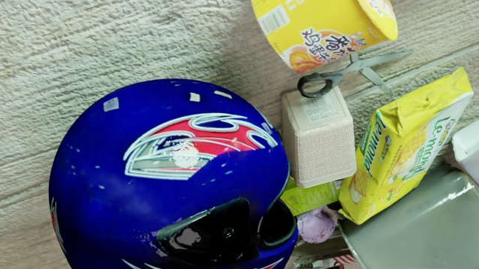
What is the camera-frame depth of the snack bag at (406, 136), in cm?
100.0
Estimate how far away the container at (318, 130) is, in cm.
93.5
